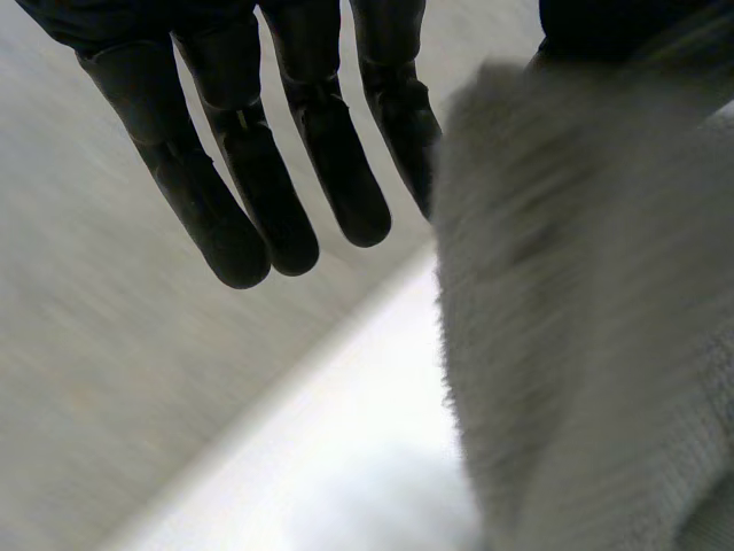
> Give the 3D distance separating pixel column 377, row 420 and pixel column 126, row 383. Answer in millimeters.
~291 mm
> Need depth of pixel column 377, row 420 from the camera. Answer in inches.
~15.8 in
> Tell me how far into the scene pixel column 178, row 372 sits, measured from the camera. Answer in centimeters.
~51.9 cm
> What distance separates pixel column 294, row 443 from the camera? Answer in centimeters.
~46.1 cm
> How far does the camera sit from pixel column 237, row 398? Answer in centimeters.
~54.7 cm
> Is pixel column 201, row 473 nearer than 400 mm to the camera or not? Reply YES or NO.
NO
